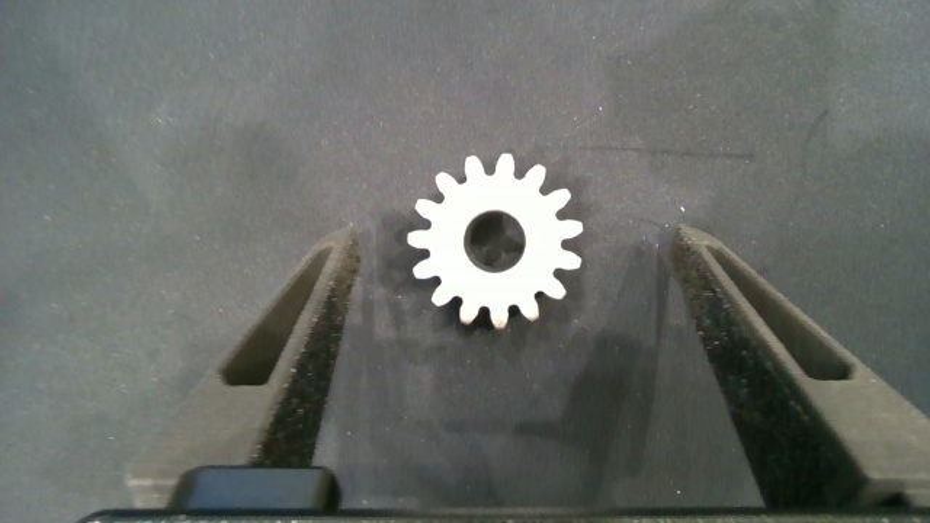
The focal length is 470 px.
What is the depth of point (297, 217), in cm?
14.3
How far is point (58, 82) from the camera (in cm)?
14.7
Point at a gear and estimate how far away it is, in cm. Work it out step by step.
Position in the image: (491, 193)
Edge pixels: (408, 237), (559, 244)
Apparent span = √((559 − 408)² + (244 − 237)²) = 151 px
Real span ≈ 3.7 cm
Distance = focal length × real span / apparent span = 470 × 3.7 / 151 = 11.5 cm
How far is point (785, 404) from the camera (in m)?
0.079
